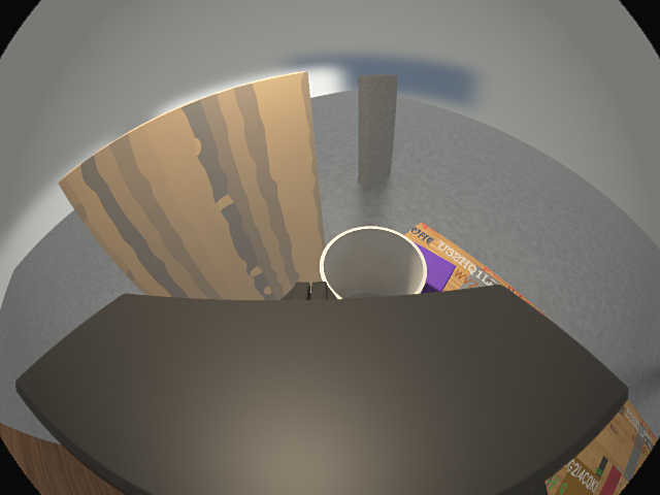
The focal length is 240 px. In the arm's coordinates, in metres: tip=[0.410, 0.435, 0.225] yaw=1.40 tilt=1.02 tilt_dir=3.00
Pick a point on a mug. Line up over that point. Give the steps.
Mug: at (372, 264)
Going straight down, the gripper lands at: (328, 362)
Error right in the picture: about 0.053 m
Error up in the picture: about 0.084 m
Picture right, in the arm's axes = (cos(yaw), sin(yaw)) = (cos(1.40), sin(1.40)) = (0.170, 0.985)
Picture up, in the arm's axes = (-sin(yaw), cos(yaw)) = (-0.985, 0.170)
Move = error right * picture right + error up * picture up = 0.053 * (0.170, 0.985) + 0.084 * (-0.985, 0.170) = (-0.074, 0.066) m
New position = tip + move = (0.410, 0.435) + (-0.074, 0.066) = (0.336, 0.501) m
Length of the move = sqrt((-0.074)^2 + 0.066^2) = 0.099 m
Lined up already (within 0.02 m)? 0.099 >= 0.02, so no
